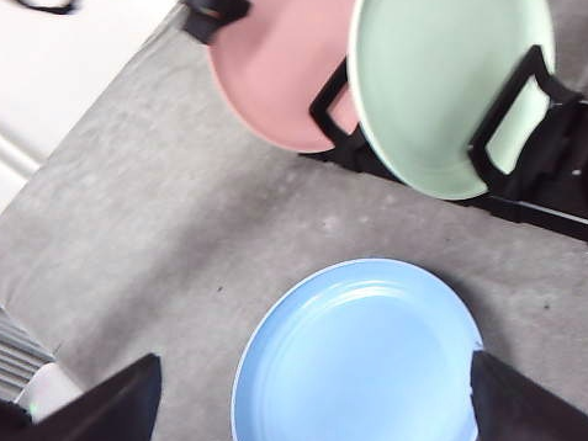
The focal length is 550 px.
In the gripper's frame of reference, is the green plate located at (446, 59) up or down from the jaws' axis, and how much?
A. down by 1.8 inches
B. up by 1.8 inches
B.

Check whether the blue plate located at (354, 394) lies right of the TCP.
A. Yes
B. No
A.

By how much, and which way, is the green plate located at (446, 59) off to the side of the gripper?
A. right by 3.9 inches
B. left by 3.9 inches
A.

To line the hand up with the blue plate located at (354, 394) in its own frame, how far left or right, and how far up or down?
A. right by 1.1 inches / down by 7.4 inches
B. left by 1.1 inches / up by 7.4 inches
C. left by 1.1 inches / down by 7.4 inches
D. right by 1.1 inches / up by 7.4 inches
A.

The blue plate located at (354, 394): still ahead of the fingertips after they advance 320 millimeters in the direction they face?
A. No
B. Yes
A.

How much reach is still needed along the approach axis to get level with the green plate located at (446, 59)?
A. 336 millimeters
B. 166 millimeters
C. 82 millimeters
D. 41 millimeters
A.

